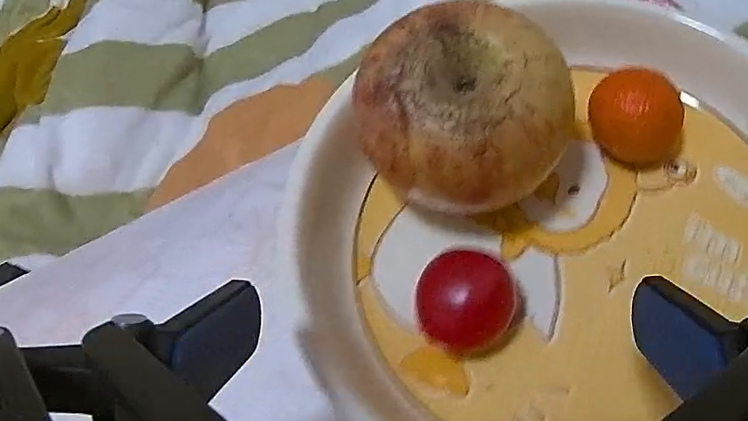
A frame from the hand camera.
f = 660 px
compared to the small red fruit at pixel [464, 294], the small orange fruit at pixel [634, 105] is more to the right in this shot.
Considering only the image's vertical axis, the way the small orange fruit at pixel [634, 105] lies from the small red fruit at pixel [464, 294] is up.
